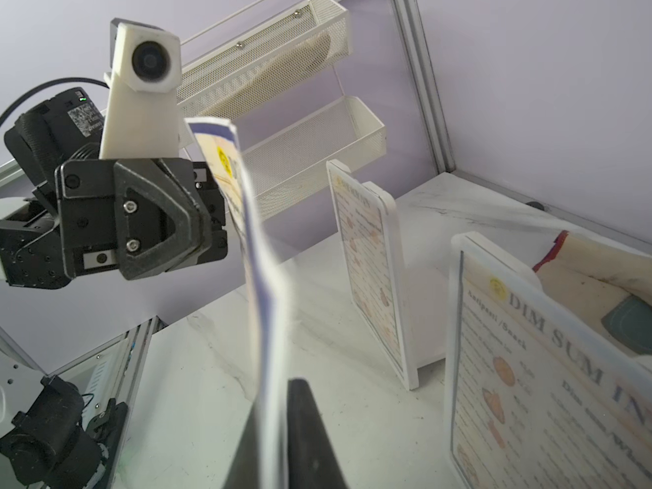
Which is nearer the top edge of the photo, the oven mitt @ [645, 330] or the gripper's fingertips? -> The oven mitt @ [645, 330].
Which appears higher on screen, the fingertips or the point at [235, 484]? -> The fingertips.
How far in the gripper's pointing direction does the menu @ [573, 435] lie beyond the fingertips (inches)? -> Around 1.4 inches.
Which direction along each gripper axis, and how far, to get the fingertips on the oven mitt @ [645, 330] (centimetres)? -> Right by 33.9 centimetres; down by 14.4 centimetres; forward by 16.9 centimetres.
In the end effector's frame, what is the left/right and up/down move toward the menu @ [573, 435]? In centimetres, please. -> Right by 13.8 centimetres; down by 7.1 centimetres.
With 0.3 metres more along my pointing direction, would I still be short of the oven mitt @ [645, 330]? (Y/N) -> N.
